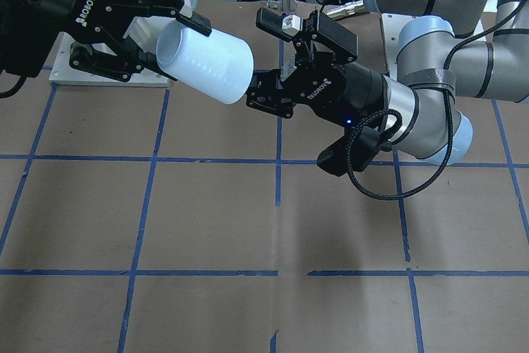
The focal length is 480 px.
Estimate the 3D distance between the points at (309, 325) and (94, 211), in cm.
45.9
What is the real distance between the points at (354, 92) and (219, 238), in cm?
45.1
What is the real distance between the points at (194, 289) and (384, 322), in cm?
33.2
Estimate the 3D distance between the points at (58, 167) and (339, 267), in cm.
58.4
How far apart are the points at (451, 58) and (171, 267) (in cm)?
57.4
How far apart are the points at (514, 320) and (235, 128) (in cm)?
64.9
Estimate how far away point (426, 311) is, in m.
0.829
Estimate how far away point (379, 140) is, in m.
0.502
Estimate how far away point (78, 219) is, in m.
0.886
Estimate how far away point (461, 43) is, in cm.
62.6
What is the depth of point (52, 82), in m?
1.041
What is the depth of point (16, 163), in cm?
94.2
